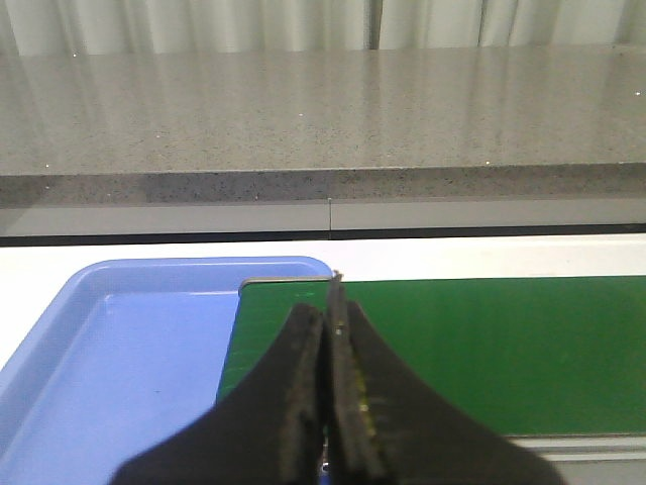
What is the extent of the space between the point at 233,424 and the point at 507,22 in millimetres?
1207

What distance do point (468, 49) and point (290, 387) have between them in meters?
1.154

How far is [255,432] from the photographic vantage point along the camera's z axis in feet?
0.205

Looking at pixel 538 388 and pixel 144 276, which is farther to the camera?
pixel 144 276

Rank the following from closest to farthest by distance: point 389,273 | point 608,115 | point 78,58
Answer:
point 389,273 < point 608,115 < point 78,58

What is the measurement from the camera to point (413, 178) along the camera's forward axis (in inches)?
22.35

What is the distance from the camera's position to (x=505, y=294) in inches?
15.81

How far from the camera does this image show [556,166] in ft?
1.829

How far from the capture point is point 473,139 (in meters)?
0.627

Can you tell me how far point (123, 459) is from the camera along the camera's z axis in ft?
1.160

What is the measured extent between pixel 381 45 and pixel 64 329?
0.922m

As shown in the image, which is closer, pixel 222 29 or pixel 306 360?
pixel 306 360

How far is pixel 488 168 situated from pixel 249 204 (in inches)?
10.89

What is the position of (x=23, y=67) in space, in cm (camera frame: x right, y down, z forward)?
(-61.8, -31.4, 102.7)

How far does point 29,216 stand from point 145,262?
18.6 centimetres

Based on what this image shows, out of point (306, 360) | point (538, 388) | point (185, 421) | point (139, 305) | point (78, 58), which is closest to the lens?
point (306, 360)

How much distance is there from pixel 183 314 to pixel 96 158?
242 millimetres

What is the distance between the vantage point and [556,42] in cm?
113.1

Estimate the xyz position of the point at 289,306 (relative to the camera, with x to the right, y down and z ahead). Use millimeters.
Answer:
(-28, 69, 392)

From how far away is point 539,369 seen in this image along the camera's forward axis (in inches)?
13.12

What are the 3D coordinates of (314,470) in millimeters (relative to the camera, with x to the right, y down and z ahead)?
(-1, 38, 75)

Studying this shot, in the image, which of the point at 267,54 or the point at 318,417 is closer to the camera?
the point at 318,417

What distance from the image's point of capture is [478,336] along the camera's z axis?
362mm
